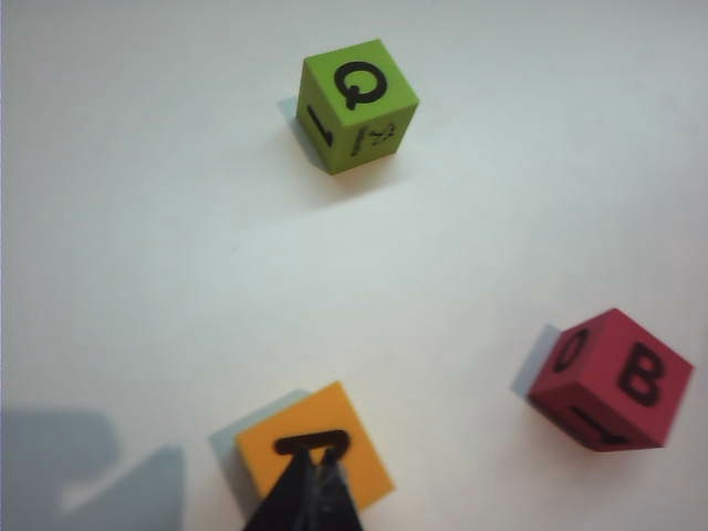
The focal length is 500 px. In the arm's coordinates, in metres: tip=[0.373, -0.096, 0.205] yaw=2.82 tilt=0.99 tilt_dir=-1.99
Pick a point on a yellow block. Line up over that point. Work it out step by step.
Yellow block: pixel (325, 409)
Spot straight below the gripper: (289, 503)
Offset right in the image ~ 0.011 m
Offset up in the image ~ 0.034 m
Image right, in the arm's axes = (cos(yaw), sin(yaw)) = (cos(2.82), sin(2.82)) = (-0.949, 0.316)
Image up, in the arm's axes = (-sin(yaw), cos(yaw)) = (-0.316, -0.949)
Move = offset right * image right + offset up * image up = 0.011 * (-0.949, 0.316) + 0.034 * (-0.316, -0.949) = (-0.021, -0.029) m
Target = tip + move = (0.373, -0.096) + (-0.021, -0.029) = (0.352, -0.125) m
Length of the move = sqrt((-0.021)**2 + (-0.029)**2) = 0.036 m
Lined up already (within 0.02 m)? 0.036 >= 0.02, so no
